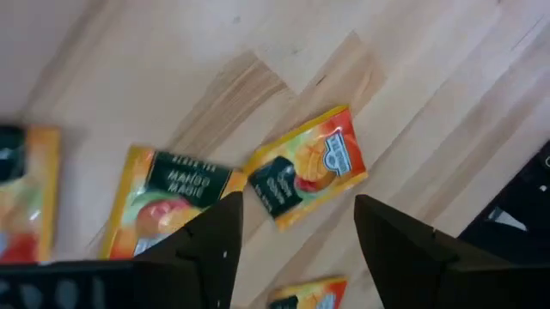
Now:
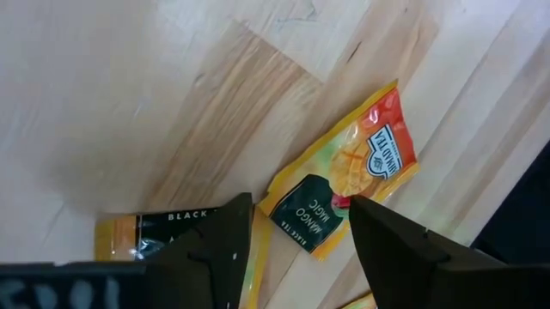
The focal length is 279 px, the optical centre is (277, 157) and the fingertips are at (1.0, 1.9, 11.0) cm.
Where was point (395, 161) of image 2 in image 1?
[346, 163]
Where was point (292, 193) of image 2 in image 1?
[266, 167]
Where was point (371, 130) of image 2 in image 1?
[327, 135]
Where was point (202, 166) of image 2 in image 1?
[210, 130]
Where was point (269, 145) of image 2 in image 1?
[255, 128]
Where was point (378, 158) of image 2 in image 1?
[332, 156]
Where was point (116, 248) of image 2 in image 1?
[140, 168]
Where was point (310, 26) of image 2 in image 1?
[293, 59]
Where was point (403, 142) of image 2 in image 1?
[352, 150]
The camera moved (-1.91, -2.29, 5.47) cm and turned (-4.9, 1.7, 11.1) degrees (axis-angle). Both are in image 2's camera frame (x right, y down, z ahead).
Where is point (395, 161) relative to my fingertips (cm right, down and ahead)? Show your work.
Same point in image 1: (346, 163)
Lens distortion: small
Without the rotation = (346, 163) rotated by (4.9, -1.7, -11.1) degrees = (335, 127)
Shift in x = 335 − 395 = -60 px
Pixels from centre = 335 − 277 = 58 px
Depth = (focal length × move right − pixels from centre × move ahead) / shift = (279 × (-1.91) − 58 × 5.47) / (-60) = (-532.89 − 317.26) / (-60) = -850.15 / (-60) = 14.2 cm
Right of the camera = (x − centre x) × depth / focal length = (395 − 277) × 14.2 / 279 = 6.0 cm
Down from the camera = (y − centre y) × depth / focal length = (161 − 157) × 14.2 / 279 = 0.2 cm
From the fingertips = (right, down, depth) − fingertips = (6.0, 0.2, 14.2) − (1.0, 1.9, 11.0) = (5.0, -1.7, 3.2) cm
Is that point where the fingertips would close? no
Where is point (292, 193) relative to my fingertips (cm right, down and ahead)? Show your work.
Same point in image 1: (266, 167)
Lens distortion: small
Without the rotation = (266, 167) rotated by (4.9, -1.7, -11.1) degrees = (258, 146)
Shift in y = 146 − 193 = -47 px
Pixels from centre = 146 − 157 = -11 px
Depth = (focal length × move down − pixels from centre × move ahead) / shift = (279 × (-2.29) − (-11) × 5.47) / (-47) = (-638.91 − (-60.17)) / (-47) = -578.74 / (-47) = 12.3 cm
Right of the camera = (x − centre x) × depth / focal length = (292 − 277) × 12.3 / 279 = 0.7 cm
Down from the camera = (y − centre y) × depth / focal length = (193 − 157) × 12.3 / 279 = 1.6 cm
From the fingertips = (right, down, depth) − fingertips = (0.7, 1.6, 12.3) − (1.0, 1.9, 11.0) = (-0.3, -0.3, 1.3) cm
Is that point where the fingertips would close? maybe
